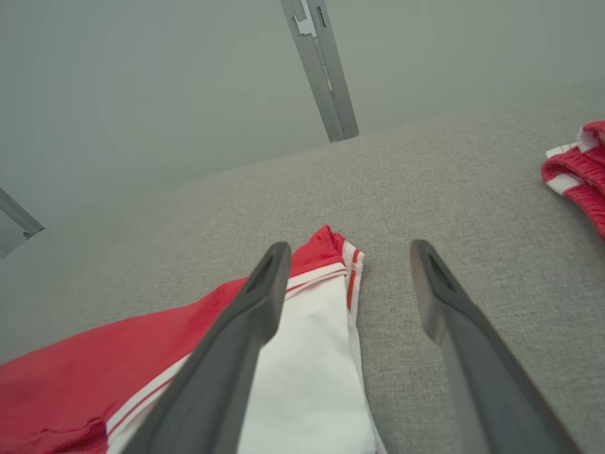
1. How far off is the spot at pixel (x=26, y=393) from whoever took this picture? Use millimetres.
About 252 millimetres.
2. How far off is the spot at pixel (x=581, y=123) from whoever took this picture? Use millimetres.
About 263 millimetres.
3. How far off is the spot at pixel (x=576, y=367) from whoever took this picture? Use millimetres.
About 135 millimetres.
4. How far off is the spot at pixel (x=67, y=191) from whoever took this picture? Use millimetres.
About 950 millimetres.
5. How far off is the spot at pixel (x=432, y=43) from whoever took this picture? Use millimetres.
About 574 millimetres.
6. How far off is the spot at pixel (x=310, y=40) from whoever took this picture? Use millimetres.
About 610 millimetres.
